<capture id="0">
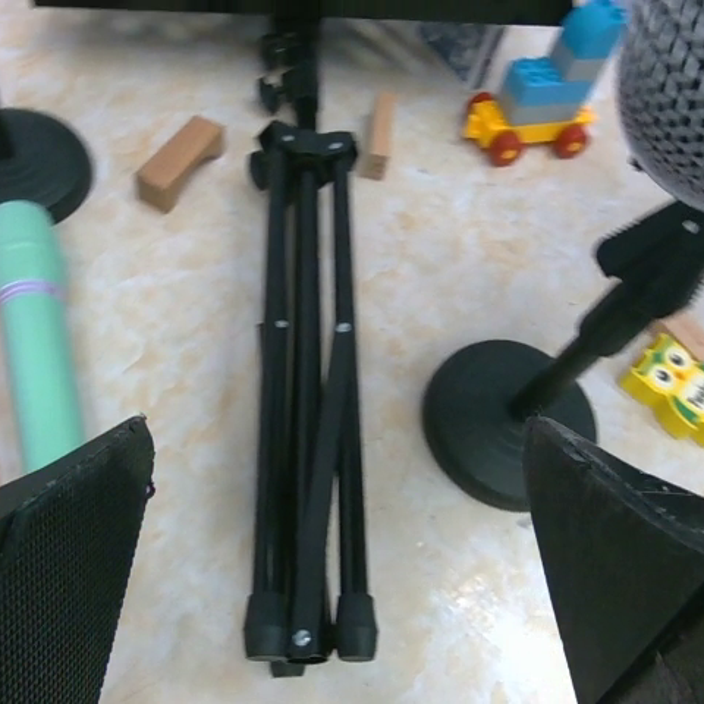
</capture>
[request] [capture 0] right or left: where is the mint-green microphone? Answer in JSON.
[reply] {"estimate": "left"}
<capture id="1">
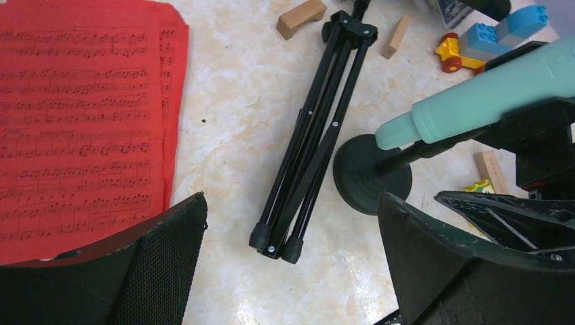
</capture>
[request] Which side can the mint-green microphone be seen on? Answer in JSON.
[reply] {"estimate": "right"}
